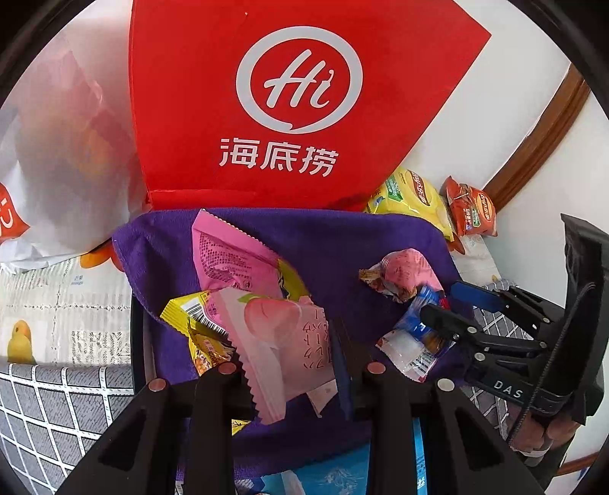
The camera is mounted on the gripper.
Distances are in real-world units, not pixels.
Between the point at (264,350) and the point at (228,328), the distance is 0.016 metres.
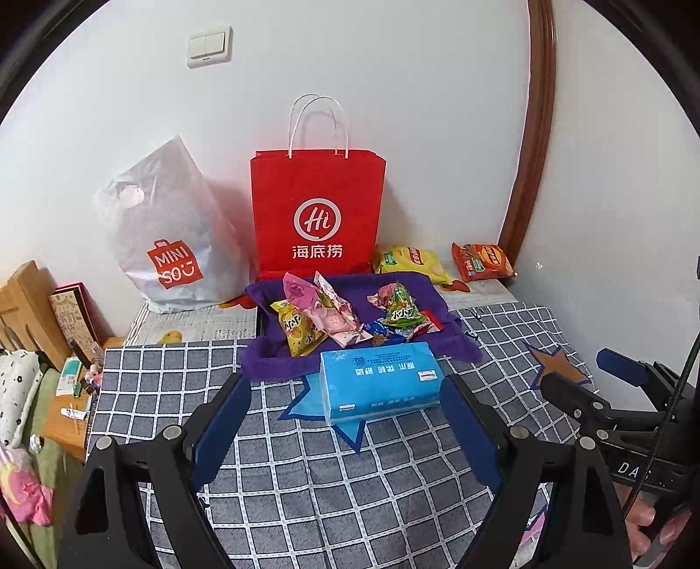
Between the point at (474,502) and the point at (419,350), the distance is 0.224 metres.
